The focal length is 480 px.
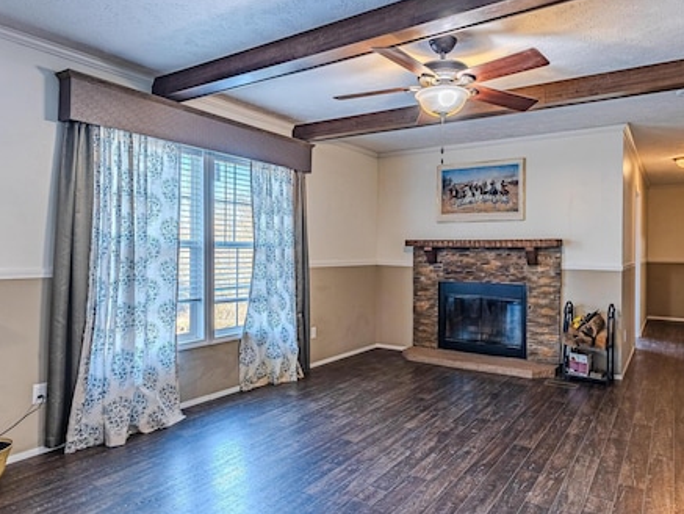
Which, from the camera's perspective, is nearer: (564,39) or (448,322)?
(564,39)

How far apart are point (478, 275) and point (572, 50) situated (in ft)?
9.84

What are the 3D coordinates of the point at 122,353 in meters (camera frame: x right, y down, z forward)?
(-1.49, 0.66, 3.55)

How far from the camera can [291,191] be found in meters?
4.91

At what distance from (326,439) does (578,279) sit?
3.18 metres

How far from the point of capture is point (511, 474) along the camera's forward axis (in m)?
2.75

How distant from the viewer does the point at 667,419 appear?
11.4ft

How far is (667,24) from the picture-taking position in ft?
8.24

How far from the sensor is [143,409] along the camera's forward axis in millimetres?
3647

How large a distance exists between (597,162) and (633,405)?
2407mm

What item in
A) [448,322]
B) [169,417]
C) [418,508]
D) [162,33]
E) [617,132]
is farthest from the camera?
[448,322]

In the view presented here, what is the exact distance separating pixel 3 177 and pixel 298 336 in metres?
2.75

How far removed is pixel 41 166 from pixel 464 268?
4.14 meters

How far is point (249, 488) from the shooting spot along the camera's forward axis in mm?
2737

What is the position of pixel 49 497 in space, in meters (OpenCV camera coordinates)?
(-1.51, 1.25, 2.74)

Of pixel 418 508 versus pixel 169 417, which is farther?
pixel 169 417

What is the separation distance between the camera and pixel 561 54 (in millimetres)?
2982

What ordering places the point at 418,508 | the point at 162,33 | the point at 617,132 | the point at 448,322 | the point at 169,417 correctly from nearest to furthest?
the point at 418,508, the point at 162,33, the point at 169,417, the point at 617,132, the point at 448,322

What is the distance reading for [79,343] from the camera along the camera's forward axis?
11.0 ft

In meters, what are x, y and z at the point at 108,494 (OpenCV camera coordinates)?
(-1.22, 1.26, 2.74)

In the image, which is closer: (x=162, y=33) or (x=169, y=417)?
(x=162, y=33)

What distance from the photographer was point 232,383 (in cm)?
453

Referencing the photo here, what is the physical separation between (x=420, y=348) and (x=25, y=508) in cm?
410
